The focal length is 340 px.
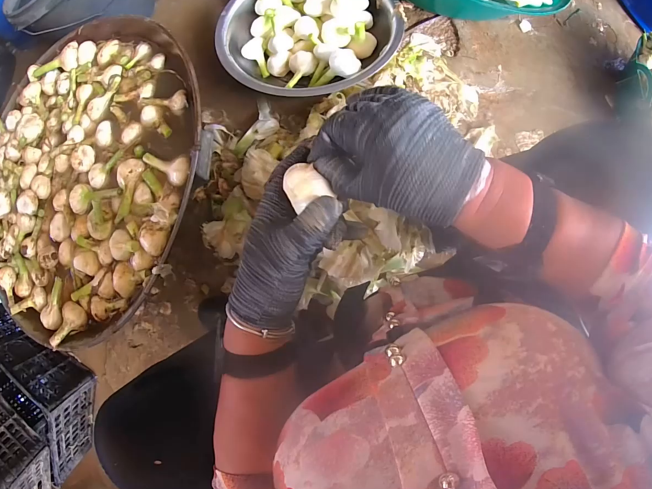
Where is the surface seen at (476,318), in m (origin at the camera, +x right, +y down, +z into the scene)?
(0.100, 0.049, 0.206)

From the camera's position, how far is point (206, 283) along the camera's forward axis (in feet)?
2.220

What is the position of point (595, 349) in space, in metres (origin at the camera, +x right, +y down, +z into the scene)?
(0.191, 0.072, 0.175)

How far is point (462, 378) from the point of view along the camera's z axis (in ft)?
0.568

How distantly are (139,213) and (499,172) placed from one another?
0.527 metres

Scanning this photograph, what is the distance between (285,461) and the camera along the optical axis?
19.5 cm

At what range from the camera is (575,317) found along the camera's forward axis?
211 mm

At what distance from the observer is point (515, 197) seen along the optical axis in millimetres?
213

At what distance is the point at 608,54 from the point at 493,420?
1115 millimetres

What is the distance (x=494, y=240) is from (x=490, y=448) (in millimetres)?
143

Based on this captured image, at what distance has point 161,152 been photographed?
510 mm

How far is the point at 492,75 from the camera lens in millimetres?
635

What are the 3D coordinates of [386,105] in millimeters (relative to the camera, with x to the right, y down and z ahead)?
(39, -97, 216)

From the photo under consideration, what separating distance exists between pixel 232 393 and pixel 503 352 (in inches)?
9.11

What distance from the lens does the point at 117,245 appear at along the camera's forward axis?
51.3 cm

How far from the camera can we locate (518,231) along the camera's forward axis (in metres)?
0.212
